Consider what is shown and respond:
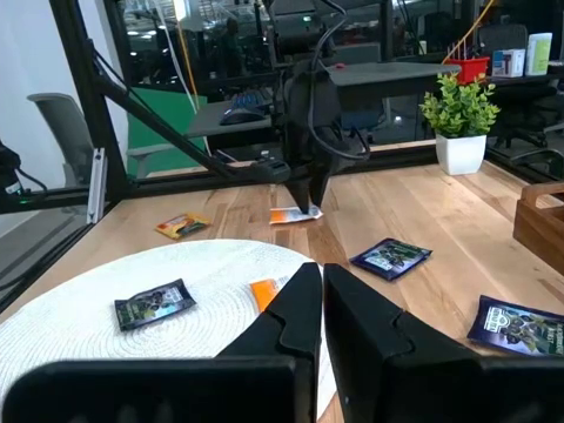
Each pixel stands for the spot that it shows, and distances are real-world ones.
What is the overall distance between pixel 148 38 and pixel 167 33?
0.19 m

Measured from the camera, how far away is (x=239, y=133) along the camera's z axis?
1.02 metres

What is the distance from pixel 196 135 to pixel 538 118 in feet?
12.04

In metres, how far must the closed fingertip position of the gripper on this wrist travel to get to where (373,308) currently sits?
0.04

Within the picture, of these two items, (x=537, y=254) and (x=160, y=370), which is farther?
(x=537, y=254)

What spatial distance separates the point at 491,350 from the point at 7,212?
86.1 cm

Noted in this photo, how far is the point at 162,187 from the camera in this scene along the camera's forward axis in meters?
0.76

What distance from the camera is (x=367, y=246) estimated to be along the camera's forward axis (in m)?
0.47

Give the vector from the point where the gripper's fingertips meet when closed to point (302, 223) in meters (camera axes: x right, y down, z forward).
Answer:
(0.017, -0.001, 0.451)

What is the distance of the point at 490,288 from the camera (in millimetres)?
367

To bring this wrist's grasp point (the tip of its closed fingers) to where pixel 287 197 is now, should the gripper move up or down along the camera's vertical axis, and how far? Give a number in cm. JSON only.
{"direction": "up", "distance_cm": 4.2}

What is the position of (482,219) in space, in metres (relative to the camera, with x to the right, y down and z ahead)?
(0.268, 0.010, 0.502)

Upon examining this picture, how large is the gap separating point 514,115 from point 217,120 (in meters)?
3.35

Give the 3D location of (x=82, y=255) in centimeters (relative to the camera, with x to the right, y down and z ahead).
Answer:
(-28.5, 6.3, 55.0)

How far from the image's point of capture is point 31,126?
2625mm

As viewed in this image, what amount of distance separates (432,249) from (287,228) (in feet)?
0.66

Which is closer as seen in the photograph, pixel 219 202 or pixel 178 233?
pixel 178 233

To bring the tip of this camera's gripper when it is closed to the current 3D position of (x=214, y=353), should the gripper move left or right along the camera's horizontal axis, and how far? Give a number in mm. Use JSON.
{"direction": "left", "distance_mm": 72}

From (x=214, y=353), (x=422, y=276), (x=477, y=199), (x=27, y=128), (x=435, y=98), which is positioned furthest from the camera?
(x=27, y=128)

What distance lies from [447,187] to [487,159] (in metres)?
0.18

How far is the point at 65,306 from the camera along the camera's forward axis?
1.398 ft

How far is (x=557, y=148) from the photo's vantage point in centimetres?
339.1

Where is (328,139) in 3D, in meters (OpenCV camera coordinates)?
(0.058, -0.090, 0.475)

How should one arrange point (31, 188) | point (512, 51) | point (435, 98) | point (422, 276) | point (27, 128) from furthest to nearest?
point (27, 128) > point (512, 51) > point (31, 188) > point (435, 98) > point (422, 276)

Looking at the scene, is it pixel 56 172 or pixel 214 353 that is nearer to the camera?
pixel 214 353

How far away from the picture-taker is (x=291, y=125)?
0.46 meters

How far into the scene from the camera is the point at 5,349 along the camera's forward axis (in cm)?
37.0
